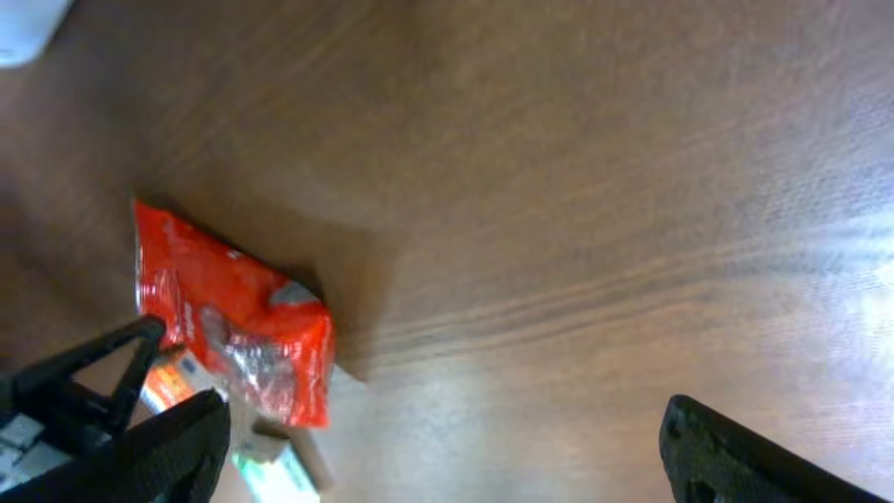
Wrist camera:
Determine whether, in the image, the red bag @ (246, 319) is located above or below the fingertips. above
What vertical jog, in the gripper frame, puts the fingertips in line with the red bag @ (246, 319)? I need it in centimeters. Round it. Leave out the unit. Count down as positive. 8
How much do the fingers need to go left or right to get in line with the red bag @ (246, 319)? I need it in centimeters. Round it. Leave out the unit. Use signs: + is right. -12
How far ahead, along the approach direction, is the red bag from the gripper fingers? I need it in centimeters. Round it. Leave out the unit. 16
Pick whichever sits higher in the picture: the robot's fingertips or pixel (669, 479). the robot's fingertips
